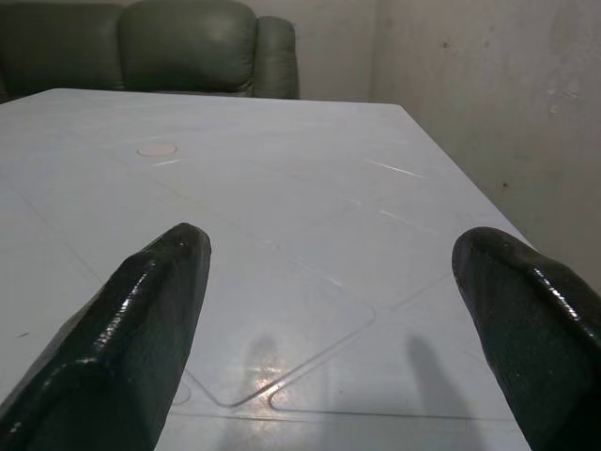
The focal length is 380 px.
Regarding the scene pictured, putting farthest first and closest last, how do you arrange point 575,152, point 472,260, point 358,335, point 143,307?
point 575,152 > point 358,335 > point 472,260 > point 143,307

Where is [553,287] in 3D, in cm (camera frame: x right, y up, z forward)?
(4.5, -1.2, 6.8)

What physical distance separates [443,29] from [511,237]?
0.93 metres

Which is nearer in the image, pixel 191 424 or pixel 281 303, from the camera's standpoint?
pixel 191 424

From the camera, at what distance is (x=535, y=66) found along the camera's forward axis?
54.3 cm

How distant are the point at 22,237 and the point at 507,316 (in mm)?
344

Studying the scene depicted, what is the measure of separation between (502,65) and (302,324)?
2.032ft

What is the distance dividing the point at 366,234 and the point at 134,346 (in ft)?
0.89

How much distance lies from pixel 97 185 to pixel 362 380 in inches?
13.38

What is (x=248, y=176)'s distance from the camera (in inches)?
17.08

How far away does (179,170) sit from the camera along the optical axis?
1.454 ft

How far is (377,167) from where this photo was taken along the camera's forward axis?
46.8 cm

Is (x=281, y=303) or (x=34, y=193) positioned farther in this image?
(x=34, y=193)

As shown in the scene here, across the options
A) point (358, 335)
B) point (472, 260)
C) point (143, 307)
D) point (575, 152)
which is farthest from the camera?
point (575, 152)

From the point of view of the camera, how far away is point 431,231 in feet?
1.07

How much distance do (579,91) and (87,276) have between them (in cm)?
55.2

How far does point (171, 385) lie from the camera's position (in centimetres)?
7.6

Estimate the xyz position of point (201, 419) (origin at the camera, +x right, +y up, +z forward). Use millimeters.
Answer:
(-42, -86, 166)

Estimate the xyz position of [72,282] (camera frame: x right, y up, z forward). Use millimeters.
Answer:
(-149, -41, 253)

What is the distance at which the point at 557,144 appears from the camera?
0.49m

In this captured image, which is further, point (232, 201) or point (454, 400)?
point (232, 201)

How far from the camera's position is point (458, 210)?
366 millimetres

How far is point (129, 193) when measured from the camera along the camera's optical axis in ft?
1.26
